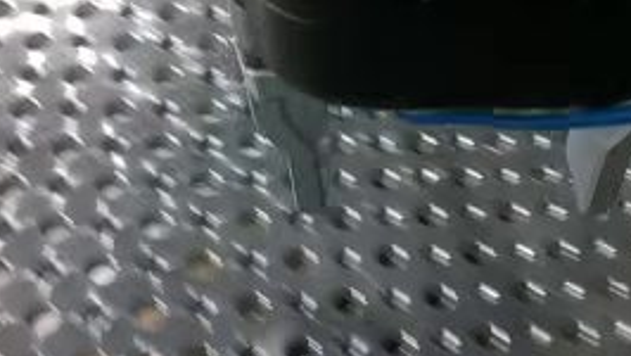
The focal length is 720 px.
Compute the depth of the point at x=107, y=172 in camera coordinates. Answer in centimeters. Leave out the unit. 23.5
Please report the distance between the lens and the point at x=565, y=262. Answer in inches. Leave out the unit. 9.0
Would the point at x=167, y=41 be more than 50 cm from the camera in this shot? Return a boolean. false
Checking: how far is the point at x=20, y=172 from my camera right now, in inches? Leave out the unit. 9.2
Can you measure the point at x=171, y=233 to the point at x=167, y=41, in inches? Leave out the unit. 2.9
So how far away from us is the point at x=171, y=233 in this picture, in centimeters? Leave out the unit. 22.7
